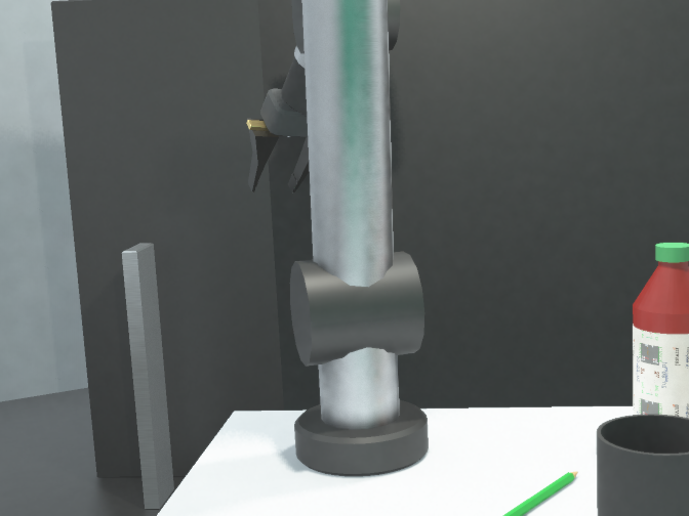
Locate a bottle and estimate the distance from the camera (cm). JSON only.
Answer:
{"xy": [673, 341], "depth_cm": 86.7}

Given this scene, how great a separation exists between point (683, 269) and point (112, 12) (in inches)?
86.79

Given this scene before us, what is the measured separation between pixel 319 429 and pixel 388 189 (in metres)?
0.220

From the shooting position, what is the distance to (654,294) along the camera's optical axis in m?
0.878

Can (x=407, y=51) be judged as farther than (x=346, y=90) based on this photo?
Yes

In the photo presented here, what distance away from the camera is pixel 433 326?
1340 mm

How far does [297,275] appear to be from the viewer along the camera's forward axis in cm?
88.7

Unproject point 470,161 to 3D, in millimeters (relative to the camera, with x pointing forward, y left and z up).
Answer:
(1296, -162, 125)

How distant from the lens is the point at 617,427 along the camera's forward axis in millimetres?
730

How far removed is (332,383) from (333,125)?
0.227 metres

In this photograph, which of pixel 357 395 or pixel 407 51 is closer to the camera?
pixel 357 395

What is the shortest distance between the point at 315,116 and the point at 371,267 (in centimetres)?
13.7

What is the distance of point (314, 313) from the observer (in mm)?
849

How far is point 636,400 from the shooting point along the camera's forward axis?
0.906 metres

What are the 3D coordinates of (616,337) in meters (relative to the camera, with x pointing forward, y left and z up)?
(1.310, -0.356, -0.104)

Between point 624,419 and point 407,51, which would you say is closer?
point 624,419

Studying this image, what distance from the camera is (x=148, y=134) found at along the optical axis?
2.804m

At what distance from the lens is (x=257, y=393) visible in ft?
9.494
